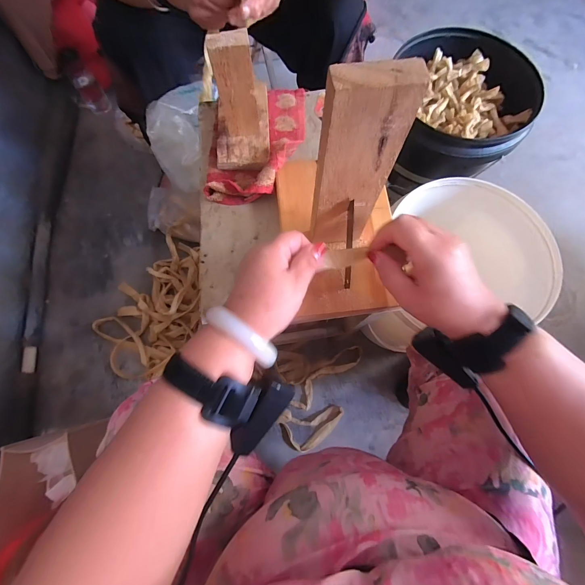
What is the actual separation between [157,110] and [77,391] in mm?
726

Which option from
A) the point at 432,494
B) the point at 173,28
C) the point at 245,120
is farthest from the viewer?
the point at 173,28

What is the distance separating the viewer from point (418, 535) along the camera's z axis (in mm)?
241

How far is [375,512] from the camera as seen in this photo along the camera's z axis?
10.10 inches

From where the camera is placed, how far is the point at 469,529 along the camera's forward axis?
249mm

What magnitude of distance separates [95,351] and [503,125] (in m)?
1.12

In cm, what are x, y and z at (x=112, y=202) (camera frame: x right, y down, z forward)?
(-56.9, -28.5, 92.1)

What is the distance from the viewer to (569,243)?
0.88m

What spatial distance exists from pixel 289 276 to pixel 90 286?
2.790 ft

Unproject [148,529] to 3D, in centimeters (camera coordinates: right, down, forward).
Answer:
(-9.2, 15.1, 18.6)

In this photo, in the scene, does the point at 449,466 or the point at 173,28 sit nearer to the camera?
the point at 449,466

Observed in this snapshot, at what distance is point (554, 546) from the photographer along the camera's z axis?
30.9 cm

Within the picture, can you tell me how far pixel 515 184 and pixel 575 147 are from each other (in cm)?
29.3

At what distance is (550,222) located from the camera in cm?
90.1

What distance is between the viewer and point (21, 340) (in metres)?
0.81

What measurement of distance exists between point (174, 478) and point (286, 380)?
584 mm

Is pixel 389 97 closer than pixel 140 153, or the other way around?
pixel 389 97

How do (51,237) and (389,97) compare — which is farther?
(51,237)

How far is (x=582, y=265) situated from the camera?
33.63 inches

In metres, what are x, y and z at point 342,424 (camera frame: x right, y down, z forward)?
(0.128, 0.334, 0.741)

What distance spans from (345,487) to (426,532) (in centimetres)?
7.3

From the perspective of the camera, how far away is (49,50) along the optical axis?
0.90 meters

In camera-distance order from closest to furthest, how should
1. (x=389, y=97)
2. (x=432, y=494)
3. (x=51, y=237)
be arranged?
(x=389, y=97), (x=432, y=494), (x=51, y=237)
